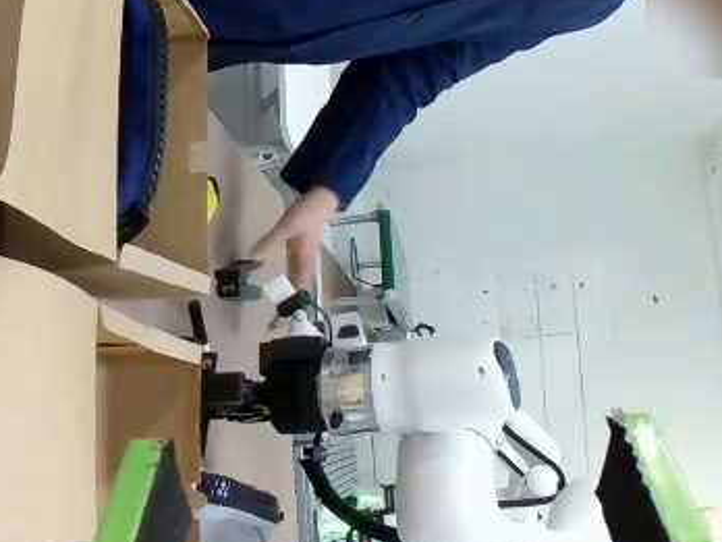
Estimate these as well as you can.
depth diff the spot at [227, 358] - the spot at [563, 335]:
-305 centimetres
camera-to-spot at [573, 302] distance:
399 centimetres
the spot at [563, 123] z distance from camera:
398 centimetres
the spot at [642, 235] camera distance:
402 centimetres
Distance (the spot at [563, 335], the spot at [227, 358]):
331 centimetres
